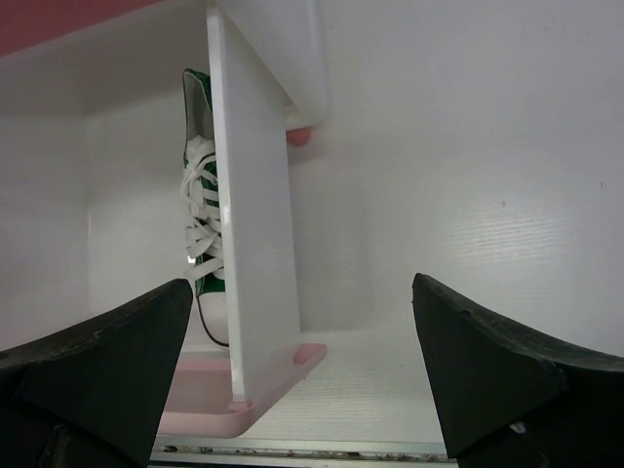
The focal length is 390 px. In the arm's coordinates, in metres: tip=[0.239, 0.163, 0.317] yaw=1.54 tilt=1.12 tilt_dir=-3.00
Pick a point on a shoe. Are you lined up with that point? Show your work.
Shoe: at (200, 184)
Where the gripper would land if lowered straight down: (399, 309)
Gap right in the image ~ -0.137 m
Gap up in the image ~ 0.101 m
Image right, in the arm's axes = (cos(yaw), sin(yaw)) = (cos(1.54), sin(1.54)) = (0.031, 1.000)
Image up, in the arm's axes = (-sin(yaw), cos(yaw)) = (-1.000, 0.031)
Move = gap right * image right + gap up * image up = -0.137 * (0.031, 1.000) + 0.101 * (-1.000, 0.031) = (-0.105, -0.134) m
Target = tip + move = (0.239, 0.163) + (-0.105, -0.134) = (0.134, 0.029) m
Distance to move = sqrt((-0.105)**2 + (-0.134)**2) = 0.170 m
Lined up (within 0.02 m)? 0.170 >= 0.02, so no
